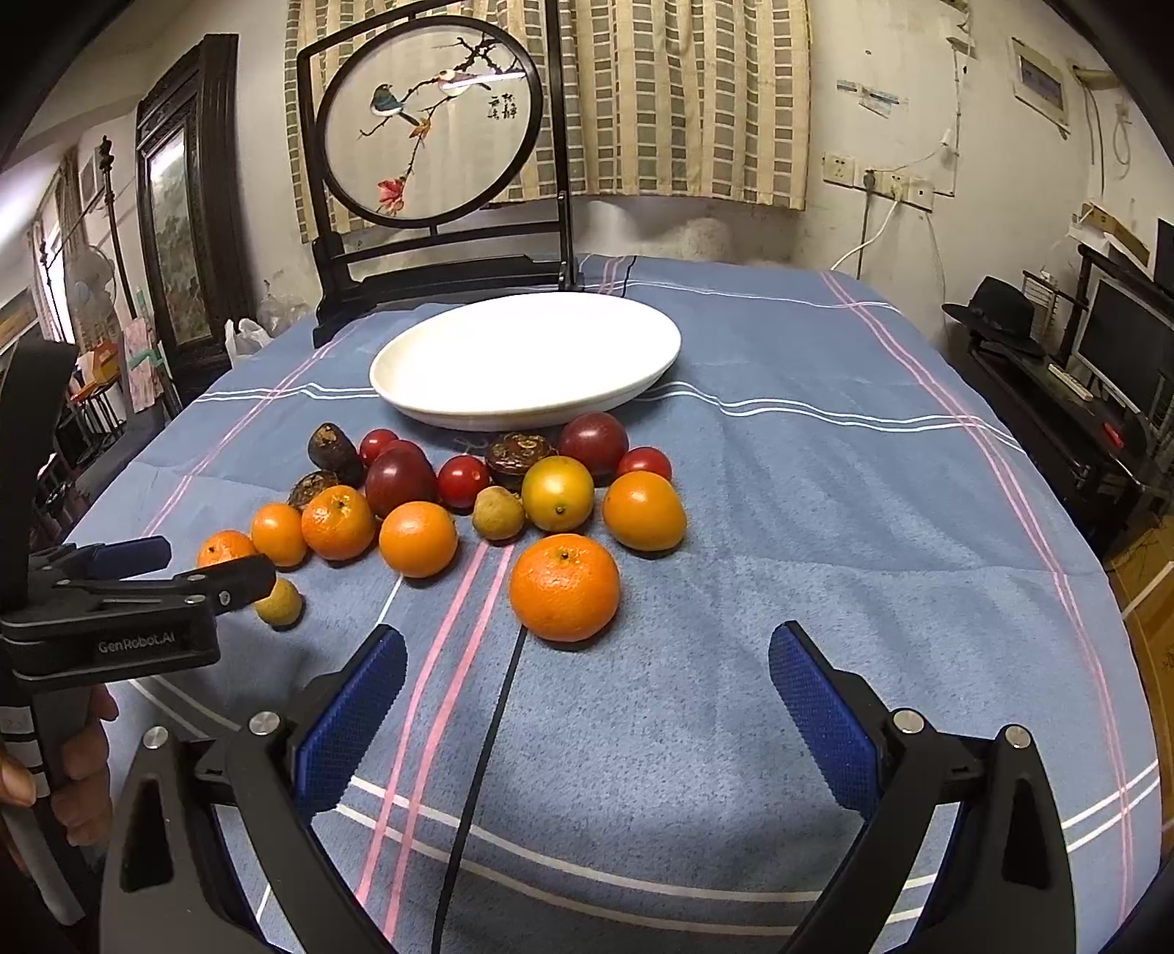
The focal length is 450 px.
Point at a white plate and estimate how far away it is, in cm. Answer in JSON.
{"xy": [540, 359], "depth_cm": 38.2}
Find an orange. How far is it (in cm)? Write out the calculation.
Pixel: (564, 584)
Edge pixels: (509, 587), (619, 587)
Span in the image = 619 − 509 = 110 px
Actual span ≈ 4.3 cm
Distance = focal length × actual span ÷ span in the image = 450 × 4.3 ÷ 110 = 17.6 cm
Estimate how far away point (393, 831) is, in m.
0.115
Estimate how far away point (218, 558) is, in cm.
18.6
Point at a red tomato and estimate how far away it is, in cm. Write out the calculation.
Pixel: (642, 459)
Edge pixels: (620, 460), (671, 465)
Span in the image = √((671 − 620)² + (465 − 460)²) = 51 px
Actual span ≈ 2.7 cm
Distance = focal length × actual span ÷ span in the image = 450 × 2.7 ÷ 51 = 23.8 cm
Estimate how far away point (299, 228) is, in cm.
109.3
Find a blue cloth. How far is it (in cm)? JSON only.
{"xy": [654, 809], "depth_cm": 12.8}
